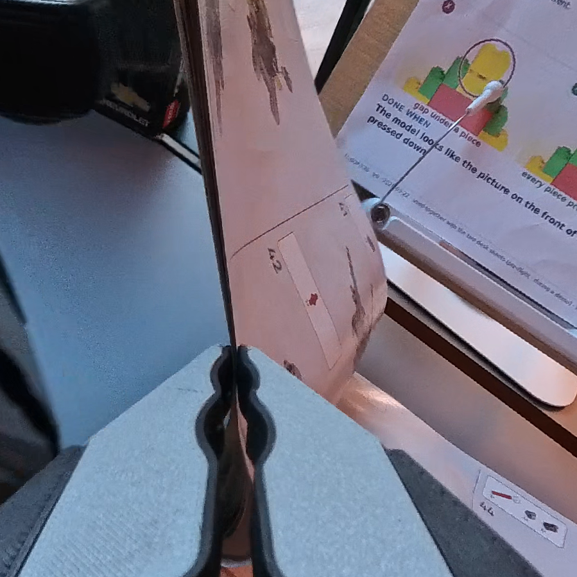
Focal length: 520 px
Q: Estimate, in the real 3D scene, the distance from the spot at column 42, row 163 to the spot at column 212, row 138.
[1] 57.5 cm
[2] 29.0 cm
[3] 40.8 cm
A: 2
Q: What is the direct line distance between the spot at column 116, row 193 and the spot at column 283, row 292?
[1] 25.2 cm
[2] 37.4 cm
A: 1
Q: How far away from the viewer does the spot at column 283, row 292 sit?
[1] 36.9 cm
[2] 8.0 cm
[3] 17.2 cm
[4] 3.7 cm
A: 3
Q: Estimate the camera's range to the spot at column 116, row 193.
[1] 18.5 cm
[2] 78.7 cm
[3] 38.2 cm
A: 3
